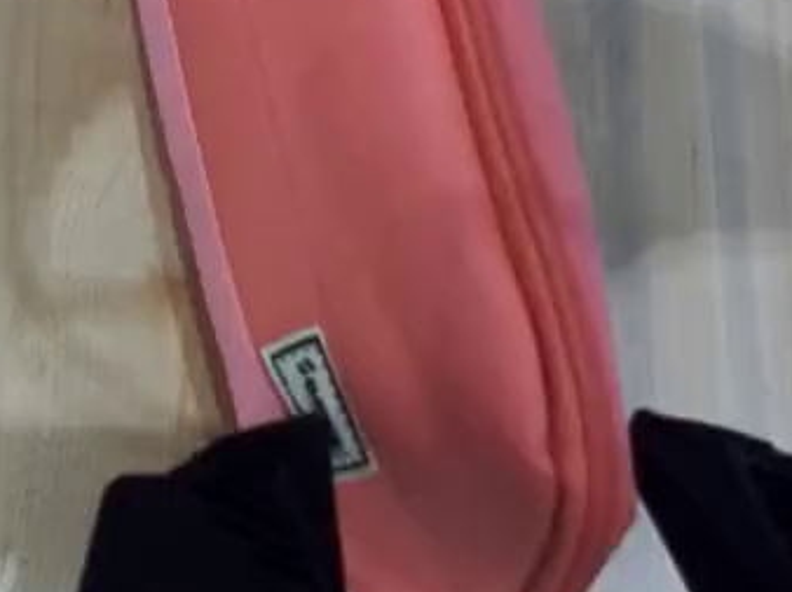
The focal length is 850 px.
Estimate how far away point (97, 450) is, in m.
0.23
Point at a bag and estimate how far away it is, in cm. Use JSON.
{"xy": [387, 225], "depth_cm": 18.0}
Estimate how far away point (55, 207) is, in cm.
23.6
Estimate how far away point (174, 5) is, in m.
0.22
